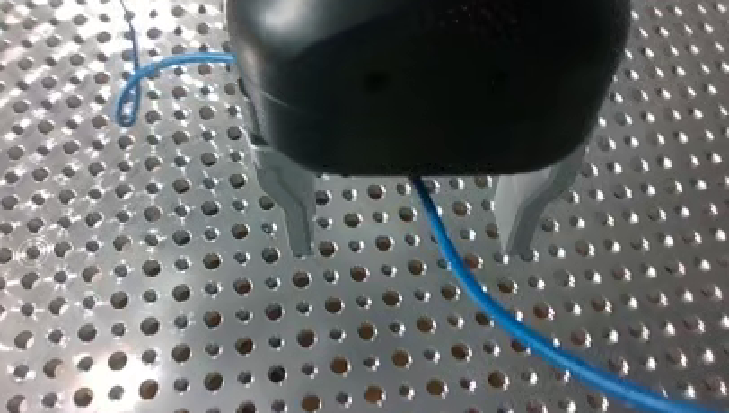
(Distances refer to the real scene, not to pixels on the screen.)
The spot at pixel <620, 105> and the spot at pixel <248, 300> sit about 23 cm from each other.
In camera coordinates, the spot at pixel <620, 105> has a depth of 31 cm.
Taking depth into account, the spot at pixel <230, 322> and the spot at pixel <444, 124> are 19 cm apart.
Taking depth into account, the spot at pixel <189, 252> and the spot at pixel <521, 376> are 17 cm apart.
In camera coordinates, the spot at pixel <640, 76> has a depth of 32 cm.
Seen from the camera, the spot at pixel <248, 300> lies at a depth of 26 cm.
